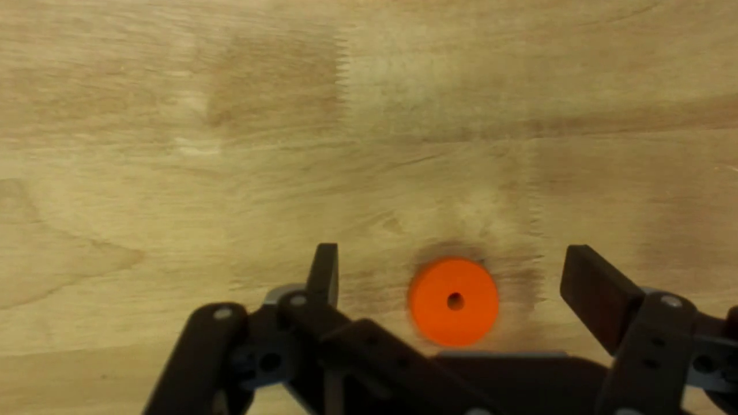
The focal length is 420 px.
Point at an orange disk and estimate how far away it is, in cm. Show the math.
Location: (455, 325)
Edge pixels: (407, 297), (499, 304)
Size in pixels = sqrt((499 - 407)**2 + (304 - 297)**2) = 92 px
Real size ~ 3.9 cm
Distance = focal length * real size / size in pixels = 420 * 3.9 / 92 = 17.8 cm
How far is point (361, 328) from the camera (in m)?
0.10
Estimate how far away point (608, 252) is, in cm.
18.8
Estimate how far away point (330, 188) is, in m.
0.18
